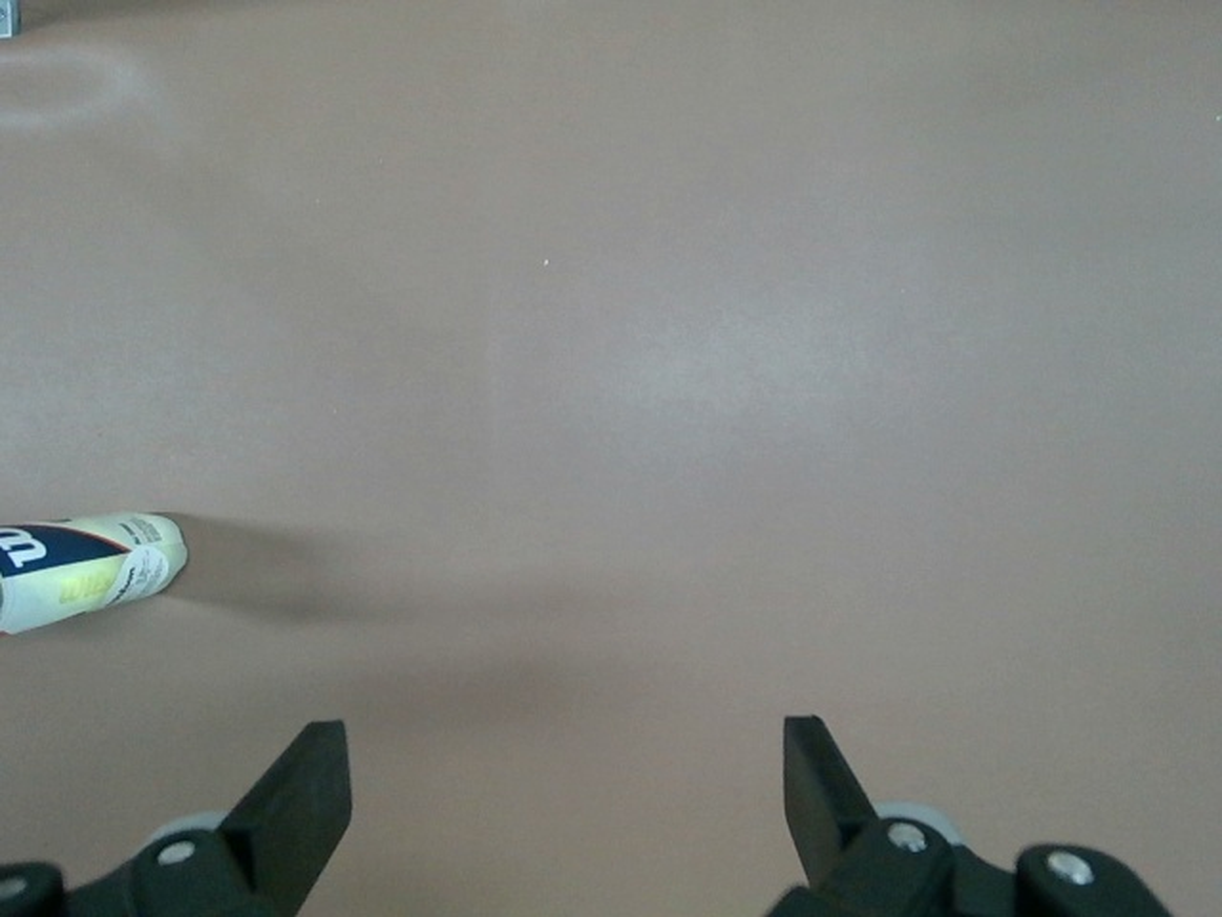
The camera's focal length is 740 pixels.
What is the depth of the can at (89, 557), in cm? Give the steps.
Real size ≈ 6.8 cm
Opposite edges: (85, 519), (96, 610)
Size in pixels = √((96 - 85)² + (610 - 519)²) = 92 px
Depth = focal length · real size / size in pixels = 740 · 6.8 / 92 = 54.7 cm
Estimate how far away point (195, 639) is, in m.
0.65
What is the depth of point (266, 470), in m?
0.65
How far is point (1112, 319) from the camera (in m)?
0.64
